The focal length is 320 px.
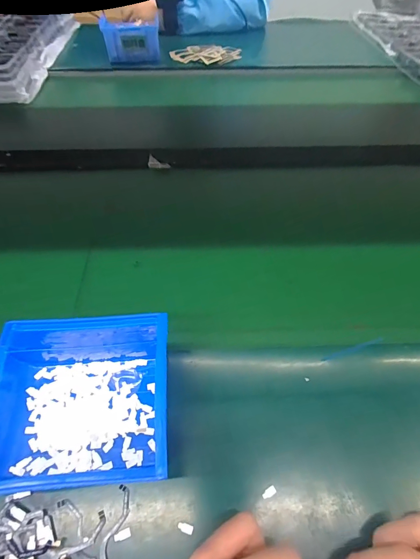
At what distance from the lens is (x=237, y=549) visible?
0.628 ft

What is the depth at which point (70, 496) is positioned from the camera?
9.26 inches

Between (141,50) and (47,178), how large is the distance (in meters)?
0.421

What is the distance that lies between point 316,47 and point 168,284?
2.820 feet

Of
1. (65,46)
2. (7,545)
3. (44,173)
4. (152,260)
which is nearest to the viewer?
(7,545)

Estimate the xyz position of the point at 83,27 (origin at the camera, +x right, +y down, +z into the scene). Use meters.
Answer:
(-0.344, -0.687, 0.865)

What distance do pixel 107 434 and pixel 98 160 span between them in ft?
1.300

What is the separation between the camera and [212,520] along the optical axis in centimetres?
22.7

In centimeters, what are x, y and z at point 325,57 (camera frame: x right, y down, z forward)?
(30.1, -57.9, 82.7)

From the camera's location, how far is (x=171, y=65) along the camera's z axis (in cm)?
69.5

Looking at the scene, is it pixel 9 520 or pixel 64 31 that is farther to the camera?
pixel 64 31

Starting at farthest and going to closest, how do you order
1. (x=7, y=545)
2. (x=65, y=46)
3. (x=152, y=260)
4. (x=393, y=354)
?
(x=65, y=46)
(x=152, y=260)
(x=393, y=354)
(x=7, y=545)

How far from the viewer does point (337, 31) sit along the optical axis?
2.807 ft

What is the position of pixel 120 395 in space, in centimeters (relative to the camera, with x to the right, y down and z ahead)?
(-7.6, 9.7, 26.8)

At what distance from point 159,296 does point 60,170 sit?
0.265m

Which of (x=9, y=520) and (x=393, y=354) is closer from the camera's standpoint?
(x=9, y=520)

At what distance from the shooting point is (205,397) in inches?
10.67

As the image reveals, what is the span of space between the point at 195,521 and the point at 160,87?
76.2cm

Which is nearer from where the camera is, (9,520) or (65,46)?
(9,520)

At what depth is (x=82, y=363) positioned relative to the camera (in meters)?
0.282

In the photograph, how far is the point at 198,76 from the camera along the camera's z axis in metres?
0.688

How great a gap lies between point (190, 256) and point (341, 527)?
0.944 ft

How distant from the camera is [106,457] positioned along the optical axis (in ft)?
0.801
